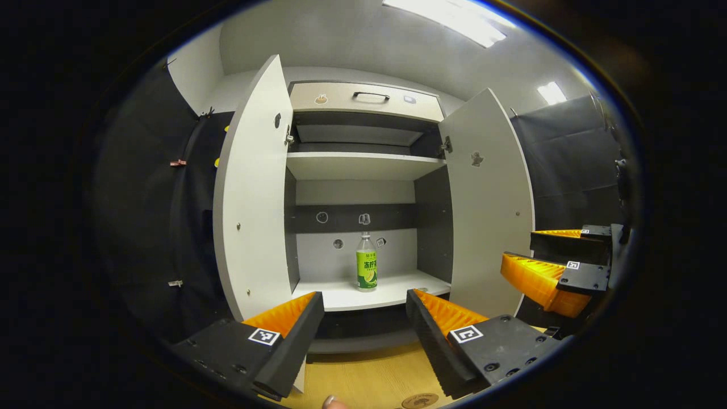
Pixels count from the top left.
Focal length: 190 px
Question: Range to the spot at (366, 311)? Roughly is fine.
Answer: 68 cm.

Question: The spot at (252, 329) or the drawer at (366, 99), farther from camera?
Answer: The drawer at (366, 99).

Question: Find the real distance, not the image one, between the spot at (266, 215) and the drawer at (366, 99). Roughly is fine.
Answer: 48 cm.

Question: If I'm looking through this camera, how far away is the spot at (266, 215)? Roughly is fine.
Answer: 29 cm.

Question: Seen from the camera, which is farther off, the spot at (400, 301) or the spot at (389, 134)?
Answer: The spot at (389, 134).

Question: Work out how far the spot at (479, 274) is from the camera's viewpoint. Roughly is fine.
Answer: 36 cm.

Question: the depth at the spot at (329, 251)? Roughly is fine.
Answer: 68 cm.

